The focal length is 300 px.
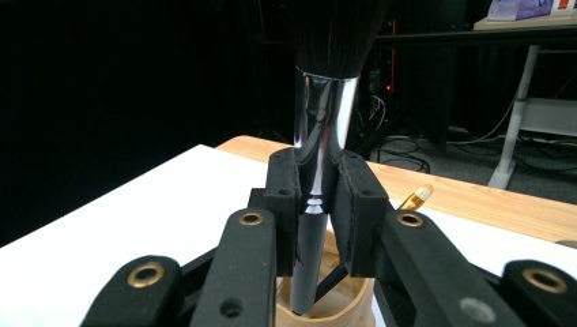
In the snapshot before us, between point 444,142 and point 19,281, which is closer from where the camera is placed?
point 19,281

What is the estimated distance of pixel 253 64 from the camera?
136.0cm

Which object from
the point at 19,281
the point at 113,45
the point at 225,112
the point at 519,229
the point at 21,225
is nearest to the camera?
the point at 519,229

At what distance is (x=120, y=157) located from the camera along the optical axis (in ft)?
3.548

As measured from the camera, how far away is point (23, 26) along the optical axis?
0.824 meters

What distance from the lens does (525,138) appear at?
1631mm

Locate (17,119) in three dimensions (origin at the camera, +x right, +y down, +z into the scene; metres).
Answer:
(-0.780, -0.127, 0.846)

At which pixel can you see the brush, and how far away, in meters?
(320, 169), 0.090 meters

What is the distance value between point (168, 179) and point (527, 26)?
93.1cm

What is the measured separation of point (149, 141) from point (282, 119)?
677 mm

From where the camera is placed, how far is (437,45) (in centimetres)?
86.2

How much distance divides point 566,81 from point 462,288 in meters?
1.587

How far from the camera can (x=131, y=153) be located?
43.70 inches

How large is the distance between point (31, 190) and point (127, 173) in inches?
11.05

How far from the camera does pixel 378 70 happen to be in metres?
1.806

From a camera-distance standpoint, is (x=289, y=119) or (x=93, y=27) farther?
(x=289, y=119)

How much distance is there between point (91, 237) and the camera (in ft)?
1.202

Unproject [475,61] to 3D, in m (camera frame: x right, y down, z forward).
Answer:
(0.946, -0.510, 1.479)
